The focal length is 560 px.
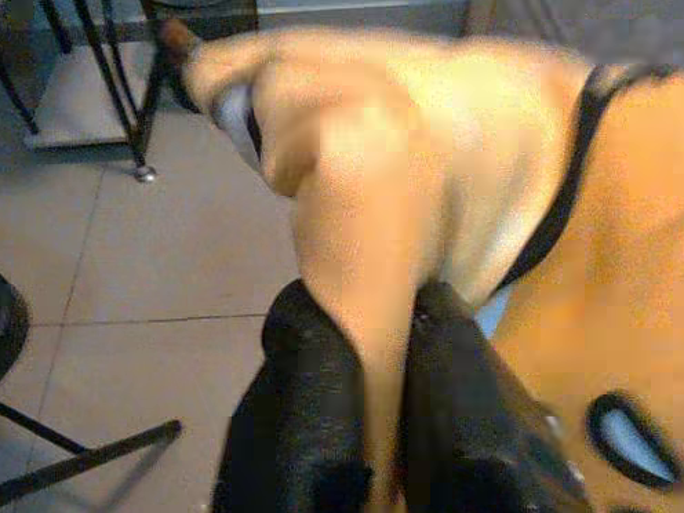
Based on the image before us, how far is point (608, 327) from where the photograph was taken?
111mm

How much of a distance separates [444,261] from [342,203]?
0.087 ft

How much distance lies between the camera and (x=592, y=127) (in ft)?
0.35

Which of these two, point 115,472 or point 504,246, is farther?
point 115,472

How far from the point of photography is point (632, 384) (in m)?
0.11

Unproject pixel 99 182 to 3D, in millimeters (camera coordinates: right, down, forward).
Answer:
(-455, -138, 1036)

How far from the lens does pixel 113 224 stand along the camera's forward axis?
972mm

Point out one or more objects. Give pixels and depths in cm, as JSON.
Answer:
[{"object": "pinched fabric", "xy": [361, 208], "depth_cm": 7.1}]

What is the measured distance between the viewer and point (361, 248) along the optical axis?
7.0 cm

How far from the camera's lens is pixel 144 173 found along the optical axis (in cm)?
101.6

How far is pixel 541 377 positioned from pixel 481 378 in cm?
5.5

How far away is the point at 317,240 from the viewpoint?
0.07 metres

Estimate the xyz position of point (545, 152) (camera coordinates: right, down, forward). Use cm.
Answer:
(3.8, -1.9, 10.5)

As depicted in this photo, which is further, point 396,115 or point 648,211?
point 648,211

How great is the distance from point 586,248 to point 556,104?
28 mm

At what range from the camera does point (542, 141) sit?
105 millimetres

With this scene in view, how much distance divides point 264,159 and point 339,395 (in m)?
0.04

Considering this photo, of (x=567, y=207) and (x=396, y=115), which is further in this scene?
(x=567, y=207)
